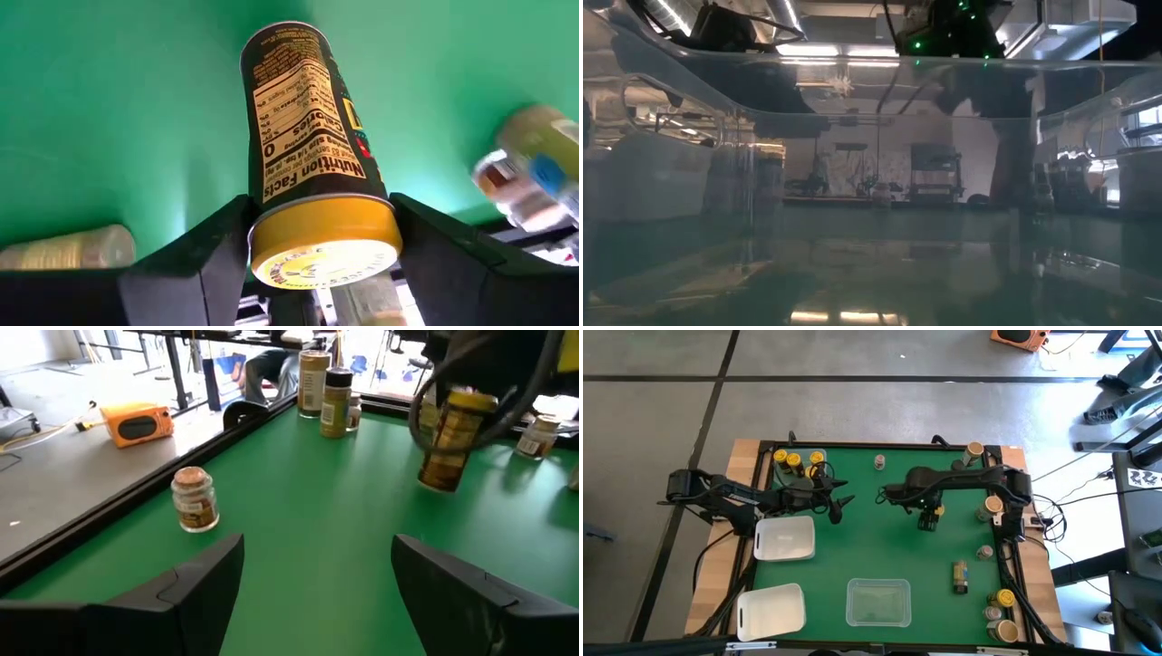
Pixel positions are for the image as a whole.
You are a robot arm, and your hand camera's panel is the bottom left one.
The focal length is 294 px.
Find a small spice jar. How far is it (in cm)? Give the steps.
Position in the image: (193, 499)
Edge pixels: (189, 467), (200, 532)
Size in pixels = √((200 − 189)² + (532 − 467)²) = 66 px
Real size ≈ 6.7 cm
Distance = focal length × real size ÷ size in pixels = 294 × 6.7 ÷ 66 = 29.8 cm
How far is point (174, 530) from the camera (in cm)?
30.4
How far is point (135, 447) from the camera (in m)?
2.174
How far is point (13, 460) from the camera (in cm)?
196.3
